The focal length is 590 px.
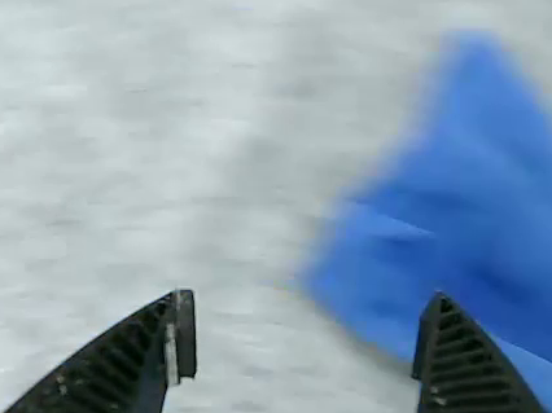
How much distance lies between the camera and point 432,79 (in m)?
0.237

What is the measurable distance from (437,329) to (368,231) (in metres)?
0.114

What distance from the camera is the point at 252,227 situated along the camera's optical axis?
8.88 inches

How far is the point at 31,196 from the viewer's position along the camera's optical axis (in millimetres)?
212

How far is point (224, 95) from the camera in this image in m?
0.224

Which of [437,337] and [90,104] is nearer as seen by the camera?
[437,337]

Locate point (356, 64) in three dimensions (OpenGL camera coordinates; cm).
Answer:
(3.1, 5.5, -23.2)

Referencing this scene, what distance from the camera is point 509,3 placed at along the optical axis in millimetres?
242

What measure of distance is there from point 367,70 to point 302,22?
3.1cm

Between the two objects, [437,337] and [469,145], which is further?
[469,145]

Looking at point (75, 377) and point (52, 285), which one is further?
point (52, 285)

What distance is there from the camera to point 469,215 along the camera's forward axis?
23.6cm

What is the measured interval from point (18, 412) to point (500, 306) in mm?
198

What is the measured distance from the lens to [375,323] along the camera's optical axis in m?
0.232

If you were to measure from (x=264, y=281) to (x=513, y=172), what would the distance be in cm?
10.5

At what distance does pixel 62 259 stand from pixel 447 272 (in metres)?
0.147

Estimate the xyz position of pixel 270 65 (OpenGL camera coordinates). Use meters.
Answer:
(-0.002, 0.054, -0.227)

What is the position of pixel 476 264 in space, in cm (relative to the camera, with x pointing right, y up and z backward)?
(7.7, -2.3, -23.8)

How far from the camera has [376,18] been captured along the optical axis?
0.765 ft

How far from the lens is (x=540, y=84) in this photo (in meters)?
0.244

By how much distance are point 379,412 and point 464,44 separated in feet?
0.482
